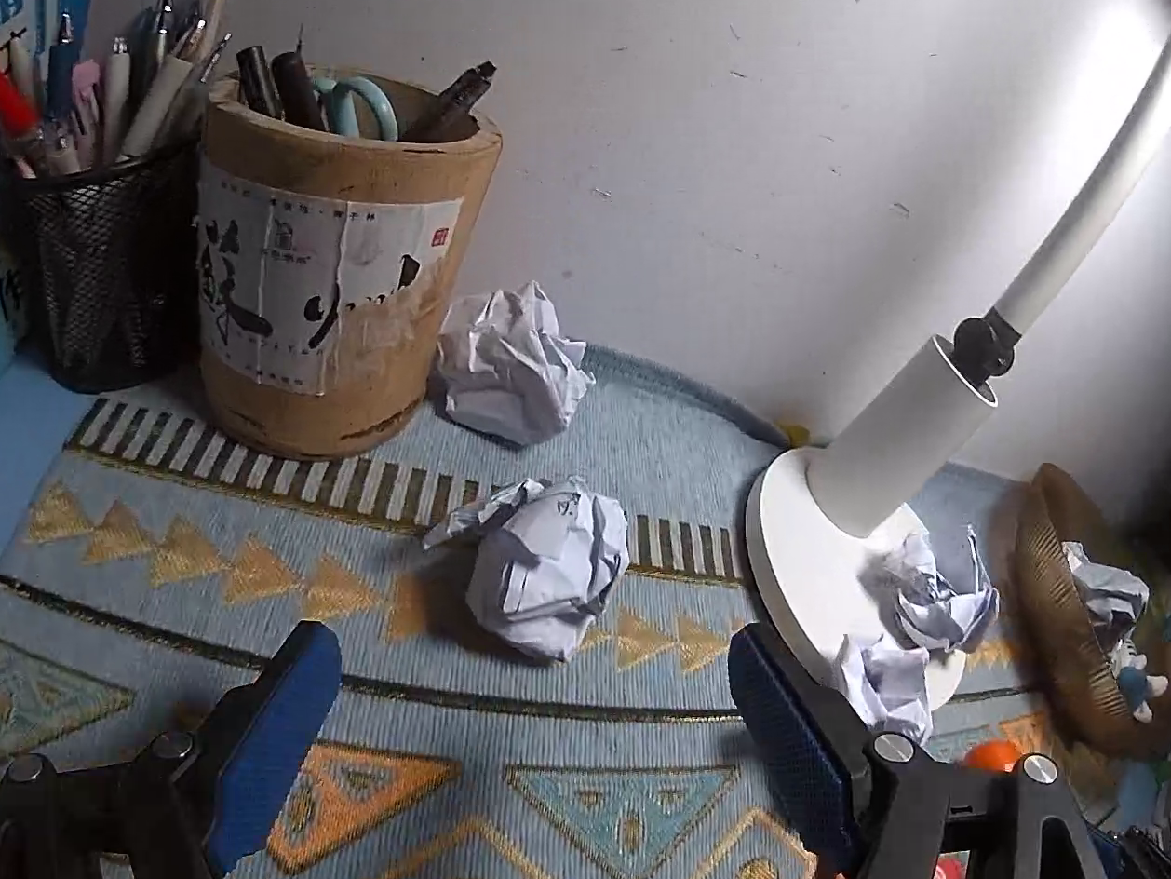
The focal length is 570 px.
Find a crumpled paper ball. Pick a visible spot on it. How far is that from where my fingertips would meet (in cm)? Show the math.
Where the fingertips would meet: at (528, 622), depth ≈ 13.1 cm
Crumpled paper ball: at (541, 561), depth ≈ 16.0 cm
Ahead = object depth - fingertip depth = 16.0 - 13.1 = 2.9 cm
Right of the fingertips ≈ 0.3 cm
Down from the fingertips ≈ -1.0 cm
Straight-line distance = √(ahead² + right² + down²) = √(2.9² + 0.3² + (-1.0)²) = 3.1 cm
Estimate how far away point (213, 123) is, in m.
0.117
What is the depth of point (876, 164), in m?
0.196
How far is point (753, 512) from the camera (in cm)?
24.8
